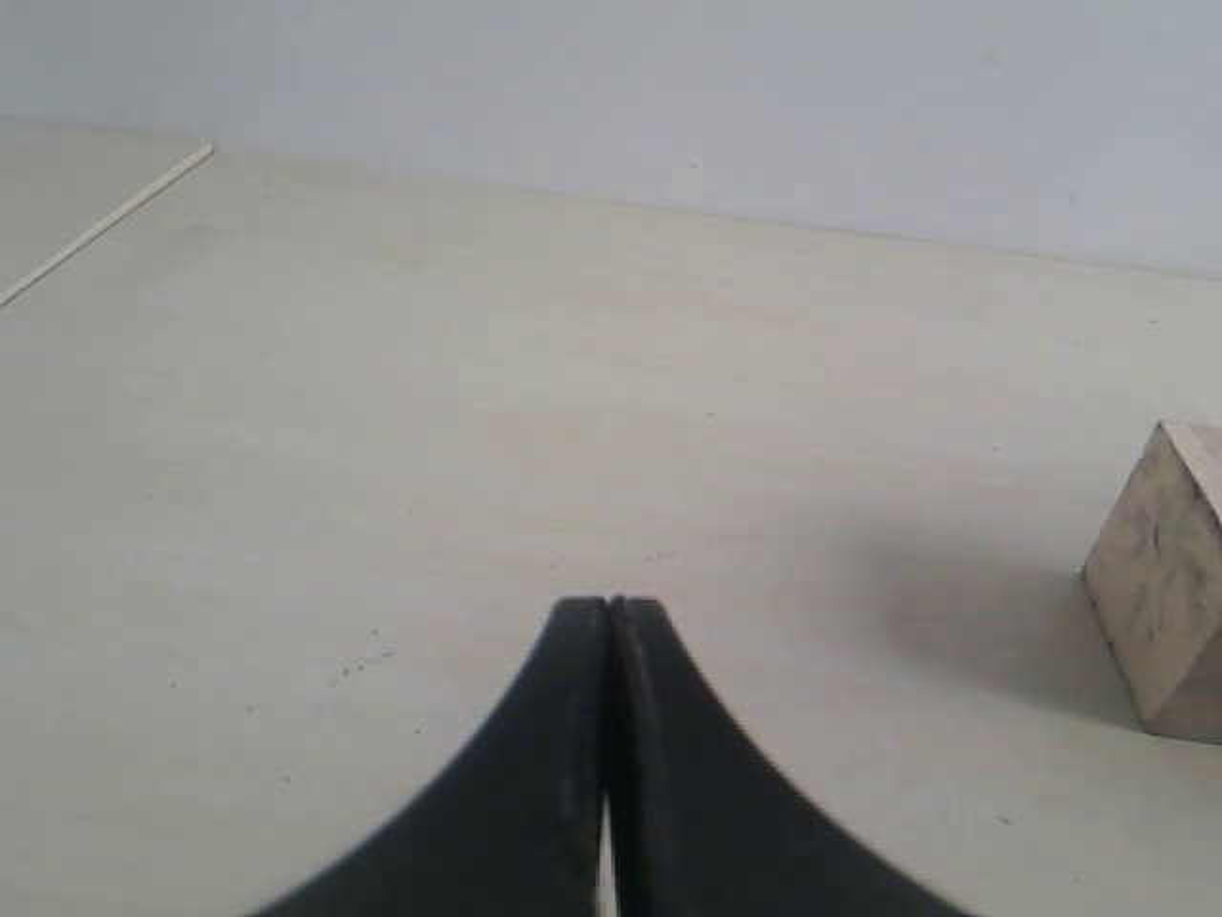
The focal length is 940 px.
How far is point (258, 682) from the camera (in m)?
0.32
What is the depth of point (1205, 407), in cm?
49.7
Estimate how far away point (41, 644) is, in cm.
32.6
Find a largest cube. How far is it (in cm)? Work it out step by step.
Location: (1163, 581)
Endpoints: (1152, 432), (1152, 732)
Size in pixels = 732 - 432 = 300 px
Physical size ~ 10.2 cm
Depth = focal length * physical size / size in pixels = 940 * 10.2 / 300 = 32.0 cm
